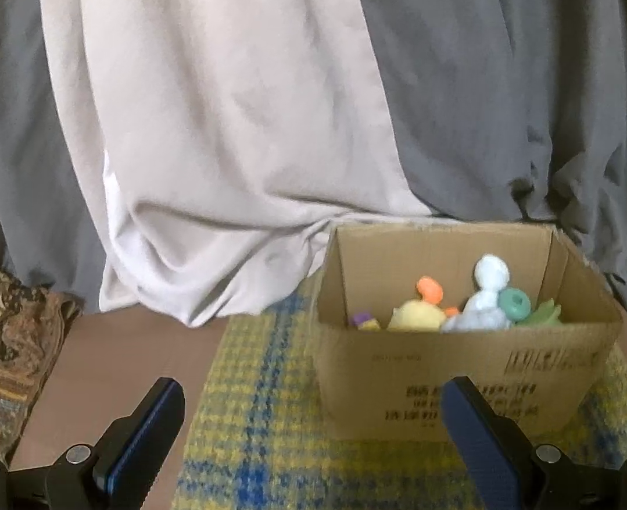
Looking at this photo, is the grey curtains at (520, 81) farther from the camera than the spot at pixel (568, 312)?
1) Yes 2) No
1)
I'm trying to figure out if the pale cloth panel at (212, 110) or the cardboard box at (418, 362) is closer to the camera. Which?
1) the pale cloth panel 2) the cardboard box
2)
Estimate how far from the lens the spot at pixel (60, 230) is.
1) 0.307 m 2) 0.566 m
2)
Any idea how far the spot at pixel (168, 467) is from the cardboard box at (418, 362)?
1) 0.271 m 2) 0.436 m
1)
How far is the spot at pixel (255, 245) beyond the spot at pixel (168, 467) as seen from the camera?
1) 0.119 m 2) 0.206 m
2)
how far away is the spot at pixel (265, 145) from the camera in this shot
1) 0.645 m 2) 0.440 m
2)
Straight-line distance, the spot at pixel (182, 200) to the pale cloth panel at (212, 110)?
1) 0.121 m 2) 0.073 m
1)
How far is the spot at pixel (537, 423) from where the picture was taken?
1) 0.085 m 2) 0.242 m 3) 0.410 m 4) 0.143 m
2)
